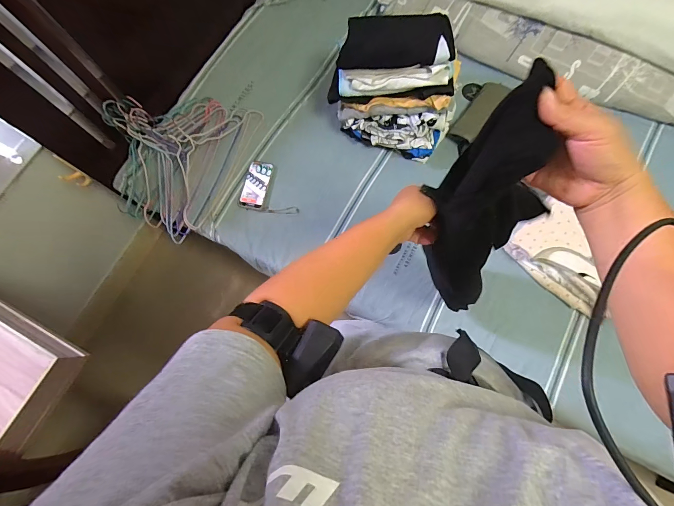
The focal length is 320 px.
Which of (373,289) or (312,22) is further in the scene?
(312,22)

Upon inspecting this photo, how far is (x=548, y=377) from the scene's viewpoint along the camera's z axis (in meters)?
0.802

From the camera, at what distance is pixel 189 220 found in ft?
2.958

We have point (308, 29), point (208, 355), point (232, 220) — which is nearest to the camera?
point (208, 355)

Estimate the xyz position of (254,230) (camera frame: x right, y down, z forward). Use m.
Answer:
(-0.237, -0.064, 0.911)

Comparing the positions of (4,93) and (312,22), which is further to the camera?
(312,22)

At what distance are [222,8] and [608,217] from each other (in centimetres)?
128.2

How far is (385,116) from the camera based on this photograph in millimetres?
891

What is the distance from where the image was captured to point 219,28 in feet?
3.549

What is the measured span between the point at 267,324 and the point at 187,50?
1.066m

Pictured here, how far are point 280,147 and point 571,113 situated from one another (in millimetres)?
820

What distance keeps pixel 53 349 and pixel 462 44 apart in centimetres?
130.7

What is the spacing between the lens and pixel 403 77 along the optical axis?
0.769 meters

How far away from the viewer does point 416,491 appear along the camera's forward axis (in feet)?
0.507

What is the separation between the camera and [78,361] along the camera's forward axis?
63.6 centimetres

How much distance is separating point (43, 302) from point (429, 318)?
1.244m

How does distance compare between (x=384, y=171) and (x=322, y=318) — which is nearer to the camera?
(x=322, y=318)

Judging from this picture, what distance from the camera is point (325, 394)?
0.673 feet

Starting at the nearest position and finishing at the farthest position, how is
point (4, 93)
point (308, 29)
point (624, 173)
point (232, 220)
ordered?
point (624, 173) → point (4, 93) → point (232, 220) → point (308, 29)

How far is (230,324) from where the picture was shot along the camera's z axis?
28.3 centimetres

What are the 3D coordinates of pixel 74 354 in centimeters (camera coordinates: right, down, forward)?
(-51.1, 19.8, 62.0)

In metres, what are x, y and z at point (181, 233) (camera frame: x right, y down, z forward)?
(-0.448, -0.057, 0.917)

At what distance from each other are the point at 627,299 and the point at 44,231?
4.552 feet
